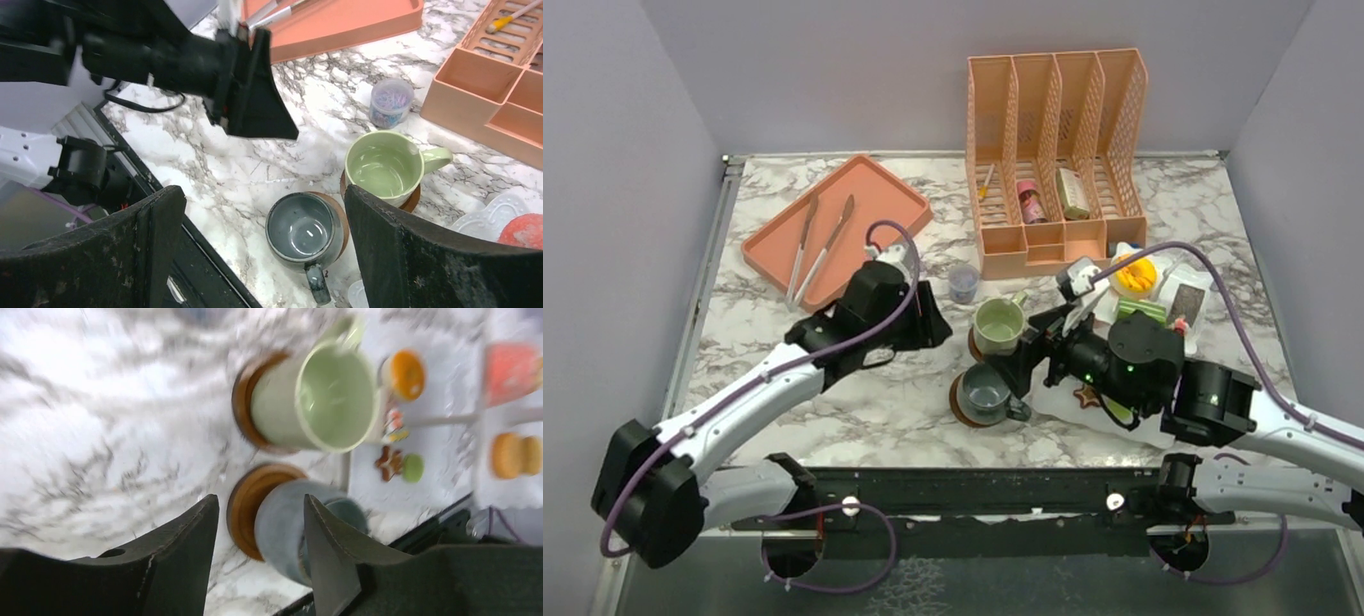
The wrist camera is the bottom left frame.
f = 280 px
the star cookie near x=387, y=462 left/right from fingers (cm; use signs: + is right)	16.4
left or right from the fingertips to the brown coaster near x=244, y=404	left
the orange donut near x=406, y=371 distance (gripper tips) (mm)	308
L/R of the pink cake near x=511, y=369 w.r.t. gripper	right
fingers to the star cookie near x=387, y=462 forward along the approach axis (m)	0.165
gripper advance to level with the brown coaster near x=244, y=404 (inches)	5.4
